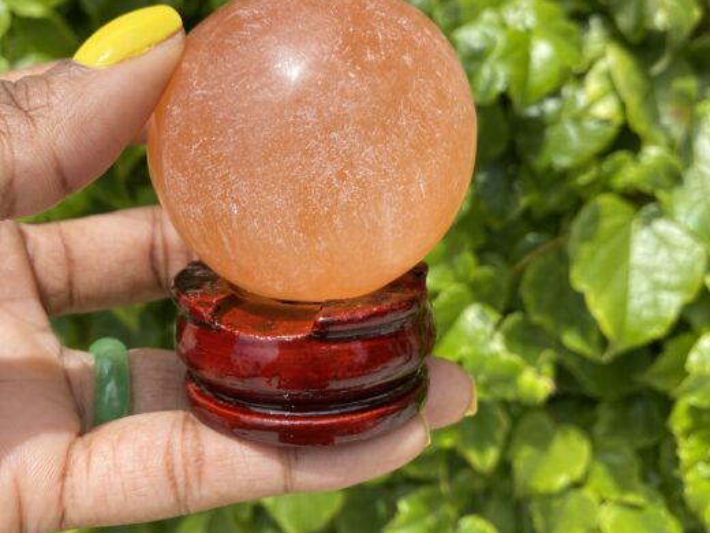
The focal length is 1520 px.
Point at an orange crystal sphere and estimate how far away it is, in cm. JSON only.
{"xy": [313, 140], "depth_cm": 26.0}
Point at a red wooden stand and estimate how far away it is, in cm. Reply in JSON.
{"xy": [302, 360], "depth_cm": 27.4}
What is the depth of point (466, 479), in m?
0.404
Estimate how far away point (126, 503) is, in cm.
29.9
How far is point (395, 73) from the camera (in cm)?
26.4
